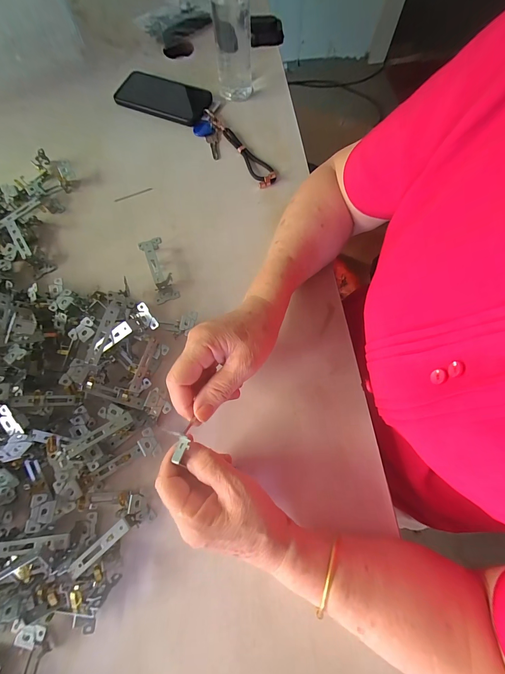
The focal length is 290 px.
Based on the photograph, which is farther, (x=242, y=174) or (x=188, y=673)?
(x=242, y=174)

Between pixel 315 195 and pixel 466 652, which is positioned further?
pixel 315 195

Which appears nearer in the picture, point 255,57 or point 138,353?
point 138,353

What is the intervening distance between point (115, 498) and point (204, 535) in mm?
144

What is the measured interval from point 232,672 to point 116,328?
364 mm

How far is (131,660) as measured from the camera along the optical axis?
28.6 centimetres

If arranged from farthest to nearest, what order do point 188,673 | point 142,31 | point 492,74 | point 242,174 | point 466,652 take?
point 142,31 > point 242,174 > point 188,673 > point 466,652 > point 492,74

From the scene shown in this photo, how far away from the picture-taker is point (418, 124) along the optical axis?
0.775 feet

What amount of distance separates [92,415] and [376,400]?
0.33 meters

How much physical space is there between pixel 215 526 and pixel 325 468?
150 mm

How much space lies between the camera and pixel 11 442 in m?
0.26

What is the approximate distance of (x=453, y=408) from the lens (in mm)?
208

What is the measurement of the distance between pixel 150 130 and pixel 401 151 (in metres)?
0.44

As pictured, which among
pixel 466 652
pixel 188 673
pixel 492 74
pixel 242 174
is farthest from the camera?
pixel 242 174

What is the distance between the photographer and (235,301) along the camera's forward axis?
383 mm

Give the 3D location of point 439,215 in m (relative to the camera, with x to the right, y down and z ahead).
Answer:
(0.150, -0.097, 0.229)

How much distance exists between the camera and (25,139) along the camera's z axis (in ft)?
1.59

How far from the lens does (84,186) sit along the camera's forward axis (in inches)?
18.09

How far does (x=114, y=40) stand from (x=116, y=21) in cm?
5.1

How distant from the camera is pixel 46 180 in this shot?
461 millimetres

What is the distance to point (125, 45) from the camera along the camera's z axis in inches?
22.14

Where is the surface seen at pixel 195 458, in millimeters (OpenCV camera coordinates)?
(-51, 108, 255)

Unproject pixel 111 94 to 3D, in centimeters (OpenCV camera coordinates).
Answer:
(-25.1, -43.2, 51.2)
